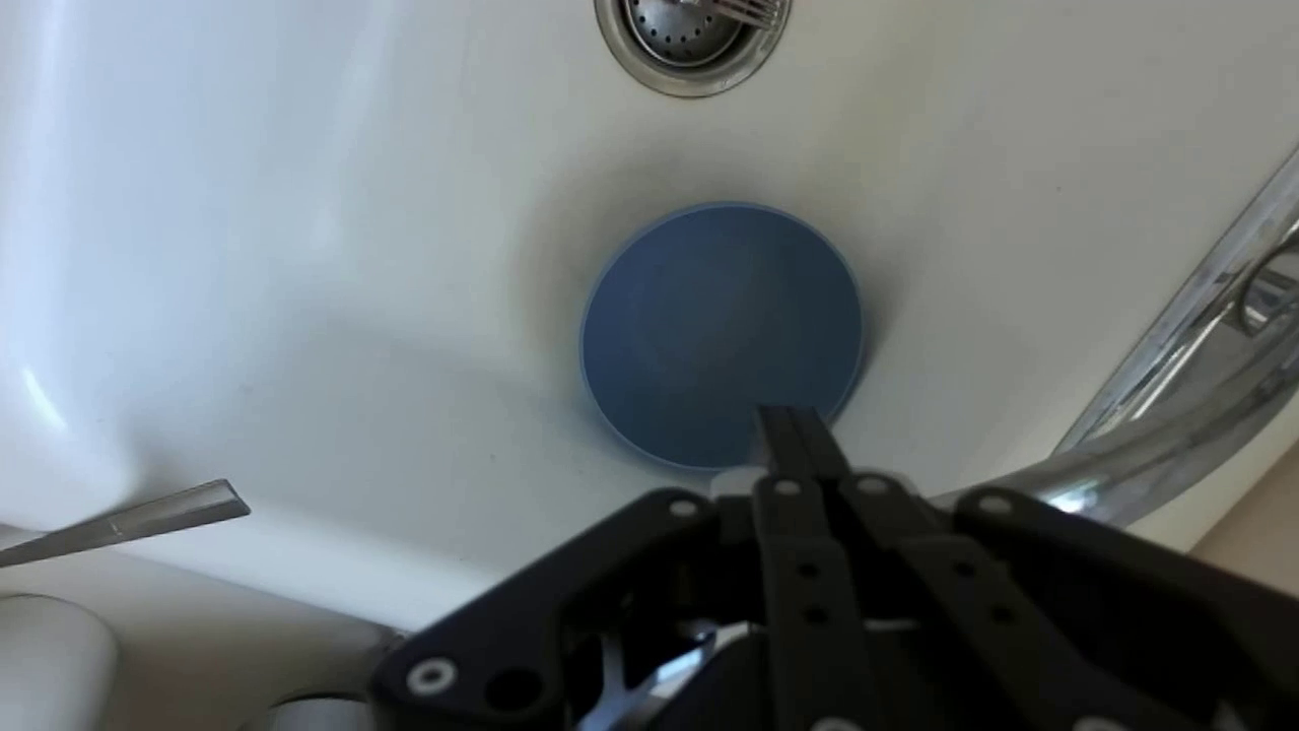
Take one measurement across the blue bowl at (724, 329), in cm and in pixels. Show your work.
True size ≈ 16.8 cm
Edges: (592, 396), (848, 270)
Size in the image = √((848 - 592)² + (396 - 270)²) = 285 px
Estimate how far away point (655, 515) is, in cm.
11.7
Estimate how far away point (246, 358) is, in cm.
38.3
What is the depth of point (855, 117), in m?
0.461
